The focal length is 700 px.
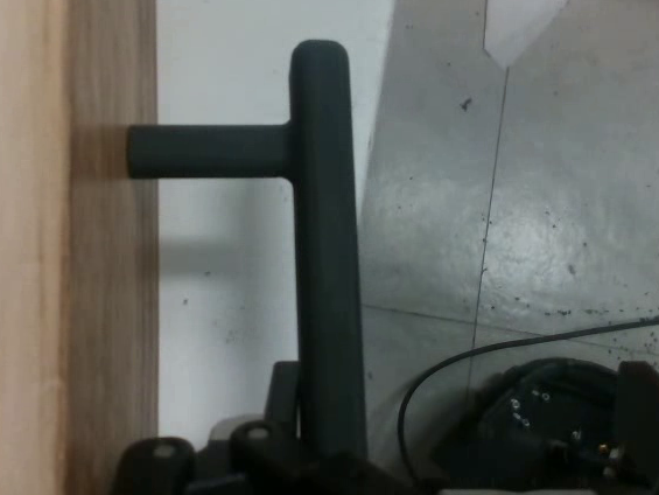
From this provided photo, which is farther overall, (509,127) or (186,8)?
(509,127)

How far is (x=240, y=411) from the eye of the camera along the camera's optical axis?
24.1 centimetres

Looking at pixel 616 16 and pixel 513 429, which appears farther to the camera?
pixel 616 16

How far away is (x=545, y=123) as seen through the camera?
851mm

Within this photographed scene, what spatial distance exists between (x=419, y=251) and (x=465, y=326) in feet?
0.334

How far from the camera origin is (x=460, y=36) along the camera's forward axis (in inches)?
34.00

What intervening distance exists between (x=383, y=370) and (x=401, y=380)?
0.024 m

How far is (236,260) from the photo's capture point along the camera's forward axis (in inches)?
9.76

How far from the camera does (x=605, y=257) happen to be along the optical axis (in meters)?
0.834

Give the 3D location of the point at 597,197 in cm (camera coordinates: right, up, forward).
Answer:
(32.0, 5.9, 84.3)

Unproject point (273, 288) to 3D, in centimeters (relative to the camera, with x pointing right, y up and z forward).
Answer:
(-2.0, -1.5, 24.7)

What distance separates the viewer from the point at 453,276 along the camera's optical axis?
822mm

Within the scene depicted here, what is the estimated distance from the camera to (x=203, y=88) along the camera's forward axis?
0.840 ft

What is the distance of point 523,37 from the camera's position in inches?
34.07

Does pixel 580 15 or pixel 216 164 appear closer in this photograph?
pixel 216 164

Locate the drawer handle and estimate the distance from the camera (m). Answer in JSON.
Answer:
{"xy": [324, 242], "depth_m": 0.135}

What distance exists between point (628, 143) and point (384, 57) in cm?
68.6
